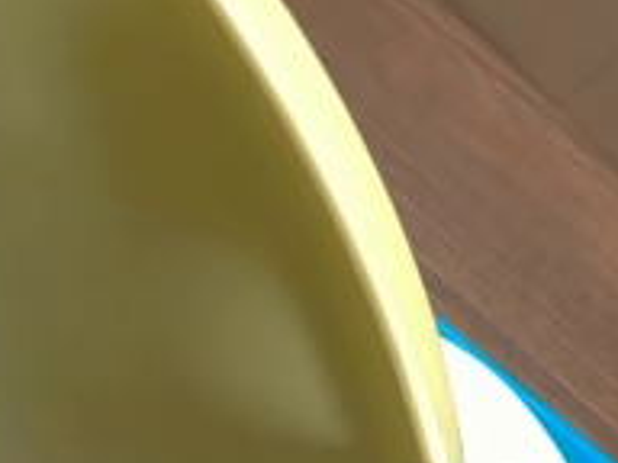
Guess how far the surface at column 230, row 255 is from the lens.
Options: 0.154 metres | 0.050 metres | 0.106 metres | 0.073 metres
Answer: 0.106 metres
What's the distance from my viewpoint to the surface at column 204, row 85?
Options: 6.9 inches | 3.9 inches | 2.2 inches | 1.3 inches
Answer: 3.9 inches
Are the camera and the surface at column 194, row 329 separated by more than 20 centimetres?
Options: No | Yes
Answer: No
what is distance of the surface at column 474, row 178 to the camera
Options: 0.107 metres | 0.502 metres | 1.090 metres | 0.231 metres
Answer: 0.502 metres
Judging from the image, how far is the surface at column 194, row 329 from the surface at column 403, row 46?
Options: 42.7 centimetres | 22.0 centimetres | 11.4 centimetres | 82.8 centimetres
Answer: 42.7 centimetres
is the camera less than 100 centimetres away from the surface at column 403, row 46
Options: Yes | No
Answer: Yes
